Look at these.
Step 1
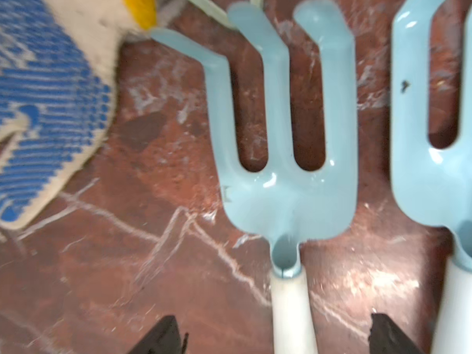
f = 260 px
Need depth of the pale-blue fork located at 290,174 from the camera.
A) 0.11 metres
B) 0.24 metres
A

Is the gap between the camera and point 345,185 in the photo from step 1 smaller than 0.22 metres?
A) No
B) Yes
B

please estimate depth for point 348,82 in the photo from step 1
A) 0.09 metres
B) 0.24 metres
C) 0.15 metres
A

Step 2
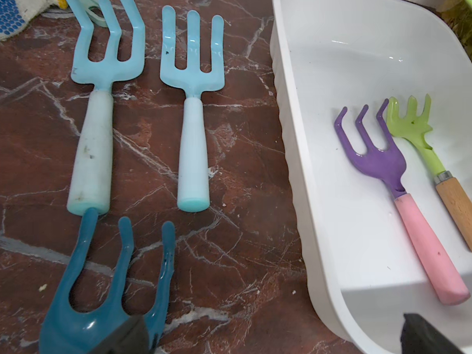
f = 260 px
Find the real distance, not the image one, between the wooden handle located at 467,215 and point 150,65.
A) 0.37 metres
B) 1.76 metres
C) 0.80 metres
A

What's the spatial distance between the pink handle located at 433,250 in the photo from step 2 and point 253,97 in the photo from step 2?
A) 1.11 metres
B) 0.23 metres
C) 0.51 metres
B

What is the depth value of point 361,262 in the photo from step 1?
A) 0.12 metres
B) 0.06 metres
A

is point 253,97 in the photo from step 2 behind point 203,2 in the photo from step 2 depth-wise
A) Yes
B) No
B

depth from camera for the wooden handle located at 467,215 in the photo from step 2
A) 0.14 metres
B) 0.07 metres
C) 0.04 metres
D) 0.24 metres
D

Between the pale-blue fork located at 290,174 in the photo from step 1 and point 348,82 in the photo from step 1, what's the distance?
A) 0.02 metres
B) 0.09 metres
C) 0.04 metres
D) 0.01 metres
C

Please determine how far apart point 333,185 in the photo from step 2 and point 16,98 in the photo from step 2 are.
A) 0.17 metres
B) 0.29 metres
B

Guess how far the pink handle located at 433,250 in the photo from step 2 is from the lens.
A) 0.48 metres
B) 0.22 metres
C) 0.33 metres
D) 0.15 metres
B

